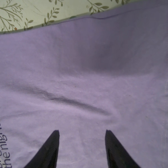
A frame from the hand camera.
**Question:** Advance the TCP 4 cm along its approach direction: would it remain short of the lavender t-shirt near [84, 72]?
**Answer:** Yep.

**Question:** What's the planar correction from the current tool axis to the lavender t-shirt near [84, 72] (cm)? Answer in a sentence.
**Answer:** Move 0.4 cm to the right and 3.2 cm up.

